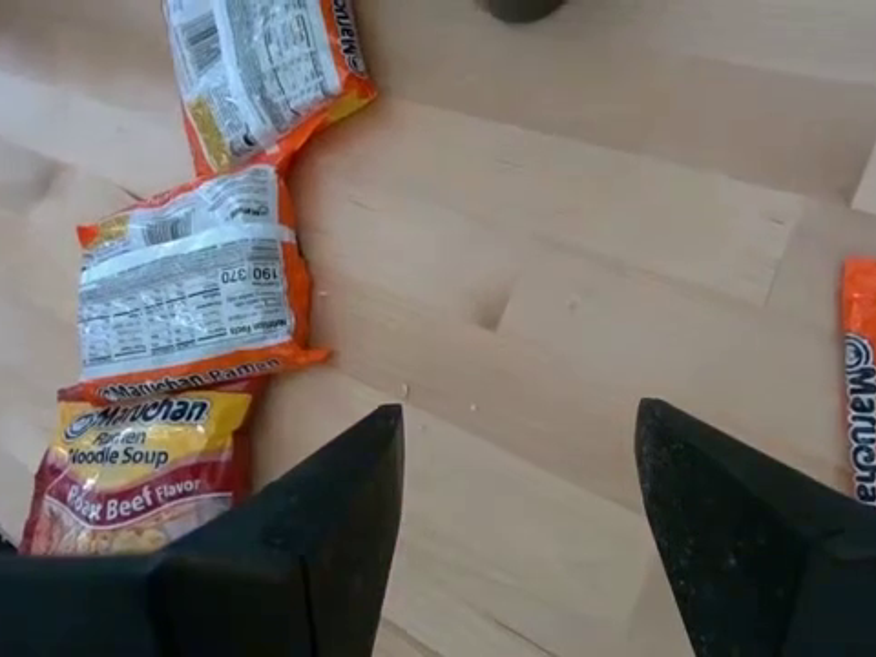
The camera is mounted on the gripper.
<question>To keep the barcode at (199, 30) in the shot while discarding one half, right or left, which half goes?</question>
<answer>Right</answer>
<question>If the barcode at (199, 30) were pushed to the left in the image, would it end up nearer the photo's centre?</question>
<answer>No</answer>
